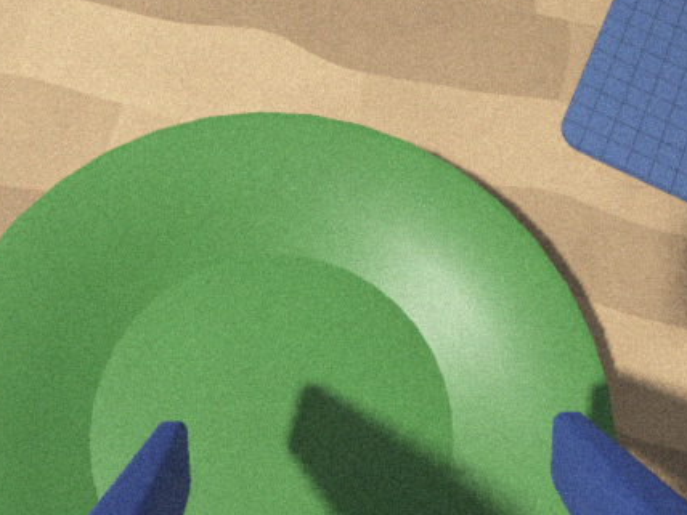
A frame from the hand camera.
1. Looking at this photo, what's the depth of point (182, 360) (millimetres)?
I'd say 211 millimetres.
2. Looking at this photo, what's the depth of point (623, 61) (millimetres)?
I'd say 271 millimetres.
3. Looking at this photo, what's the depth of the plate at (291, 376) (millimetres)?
I'd say 213 millimetres.
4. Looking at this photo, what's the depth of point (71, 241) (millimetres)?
I'd say 205 millimetres.
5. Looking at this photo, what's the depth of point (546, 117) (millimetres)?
I'd say 260 millimetres.
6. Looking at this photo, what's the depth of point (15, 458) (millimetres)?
I'd say 189 millimetres.
